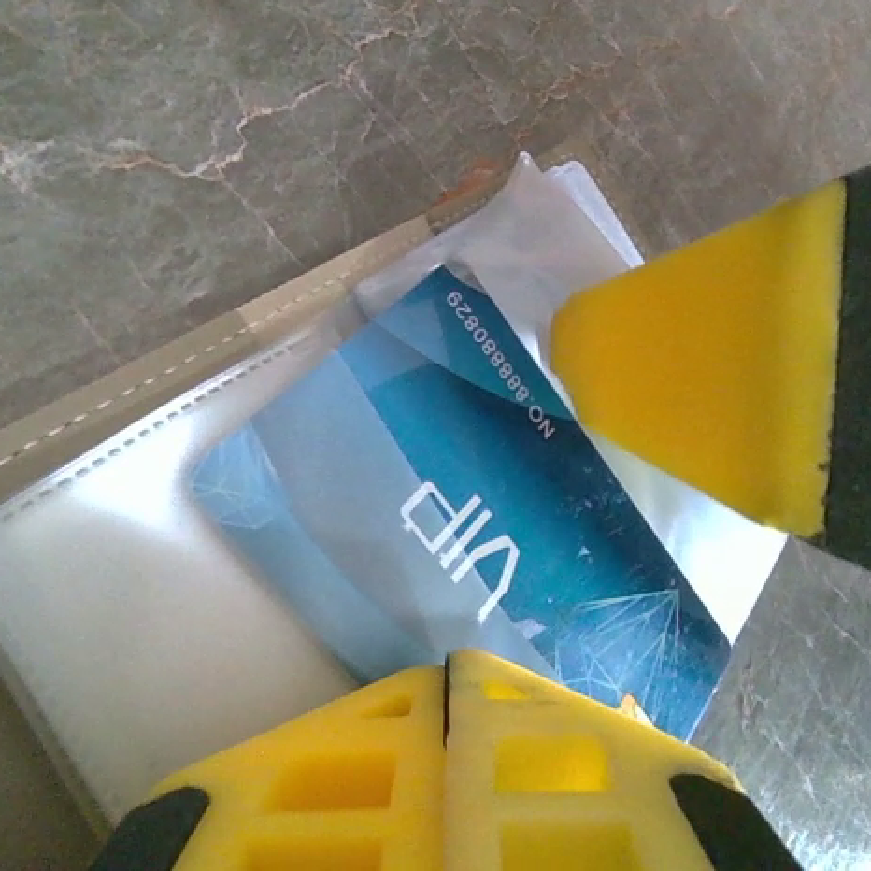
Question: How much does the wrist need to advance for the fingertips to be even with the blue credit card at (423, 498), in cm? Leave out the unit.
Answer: 1.6

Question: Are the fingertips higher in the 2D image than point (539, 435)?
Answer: no

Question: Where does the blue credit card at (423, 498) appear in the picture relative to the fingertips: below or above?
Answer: above

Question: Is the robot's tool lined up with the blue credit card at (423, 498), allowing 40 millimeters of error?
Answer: yes

